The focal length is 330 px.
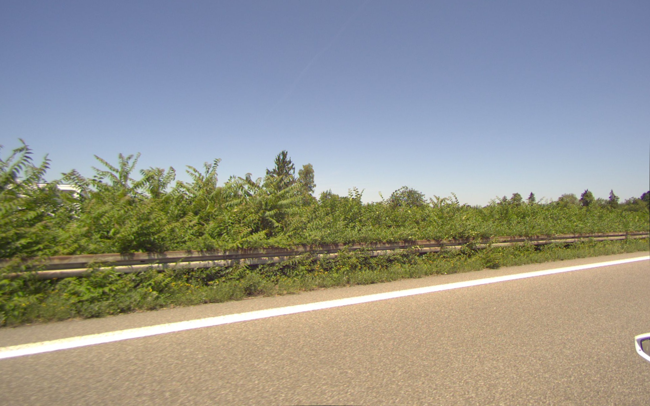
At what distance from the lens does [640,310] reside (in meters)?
5.00

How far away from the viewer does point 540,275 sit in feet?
24.1

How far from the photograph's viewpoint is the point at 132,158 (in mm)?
6850

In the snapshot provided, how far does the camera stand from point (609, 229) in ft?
43.8

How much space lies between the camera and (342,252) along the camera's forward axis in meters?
6.80

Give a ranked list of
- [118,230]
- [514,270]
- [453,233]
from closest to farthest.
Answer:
[118,230]
[514,270]
[453,233]

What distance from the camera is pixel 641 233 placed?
15.0 metres

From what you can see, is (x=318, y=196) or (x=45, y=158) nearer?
(x=45, y=158)

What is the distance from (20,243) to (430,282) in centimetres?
651

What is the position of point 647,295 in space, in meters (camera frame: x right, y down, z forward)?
(5.59, 1.50, 5.81)

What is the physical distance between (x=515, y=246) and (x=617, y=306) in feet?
15.3

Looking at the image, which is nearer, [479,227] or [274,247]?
[274,247]

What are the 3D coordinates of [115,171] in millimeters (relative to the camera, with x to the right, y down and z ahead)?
(-3967, -615, 6247)

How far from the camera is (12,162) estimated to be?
5.07 m

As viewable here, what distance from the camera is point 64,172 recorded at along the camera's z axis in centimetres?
607

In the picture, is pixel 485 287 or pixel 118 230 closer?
pixel 118 230

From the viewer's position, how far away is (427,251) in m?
8.10

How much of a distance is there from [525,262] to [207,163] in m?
8.46

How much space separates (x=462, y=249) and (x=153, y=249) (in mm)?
7261

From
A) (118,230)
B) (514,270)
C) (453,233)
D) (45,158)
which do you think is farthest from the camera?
(453,233)

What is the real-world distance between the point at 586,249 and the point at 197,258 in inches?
486

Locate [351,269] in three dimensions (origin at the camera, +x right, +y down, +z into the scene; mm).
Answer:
(473, 1235, 6653)

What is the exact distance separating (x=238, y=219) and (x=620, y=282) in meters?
7.81
